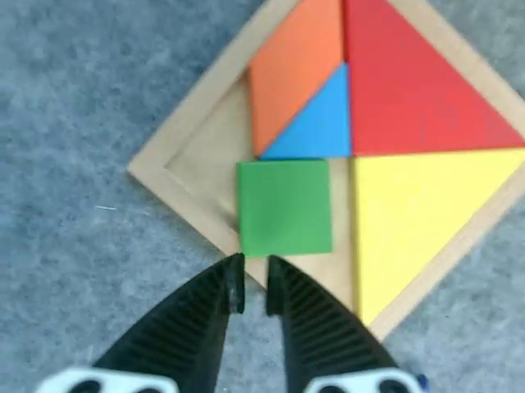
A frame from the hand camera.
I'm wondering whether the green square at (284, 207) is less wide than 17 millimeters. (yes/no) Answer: no
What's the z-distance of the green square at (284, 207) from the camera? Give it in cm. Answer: I'd say 14.2 centimeters.
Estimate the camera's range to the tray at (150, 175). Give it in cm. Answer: I'd estimate 14.1 centimeters.
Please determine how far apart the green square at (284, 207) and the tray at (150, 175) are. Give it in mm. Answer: About 52 millimeters, straight-line.
